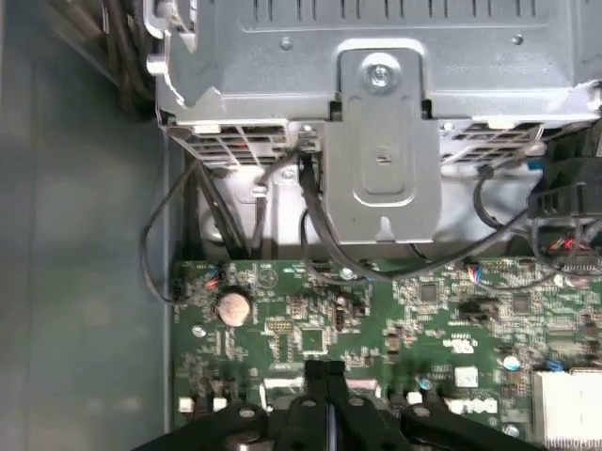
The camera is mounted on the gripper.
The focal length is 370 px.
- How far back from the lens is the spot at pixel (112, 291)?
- around 17.0 cm
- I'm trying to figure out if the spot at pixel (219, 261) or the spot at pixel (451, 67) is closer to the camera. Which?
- the spot at pixel (451, 67)
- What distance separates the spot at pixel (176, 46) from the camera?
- around 10.8 cm
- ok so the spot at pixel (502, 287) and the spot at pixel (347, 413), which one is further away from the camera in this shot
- the spot at pixel (502, 287)
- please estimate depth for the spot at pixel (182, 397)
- around 23.4 cm
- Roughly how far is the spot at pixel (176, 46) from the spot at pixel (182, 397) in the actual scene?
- around 20.7 cm
